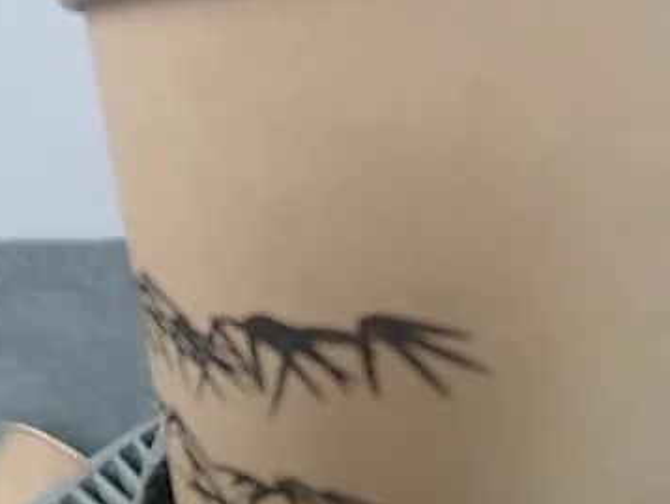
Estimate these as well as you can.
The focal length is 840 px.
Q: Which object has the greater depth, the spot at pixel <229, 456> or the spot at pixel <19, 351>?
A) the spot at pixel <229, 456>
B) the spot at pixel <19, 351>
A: B)
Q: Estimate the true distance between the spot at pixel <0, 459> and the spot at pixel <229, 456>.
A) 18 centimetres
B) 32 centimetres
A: B)
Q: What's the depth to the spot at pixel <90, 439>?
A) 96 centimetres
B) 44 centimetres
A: B)
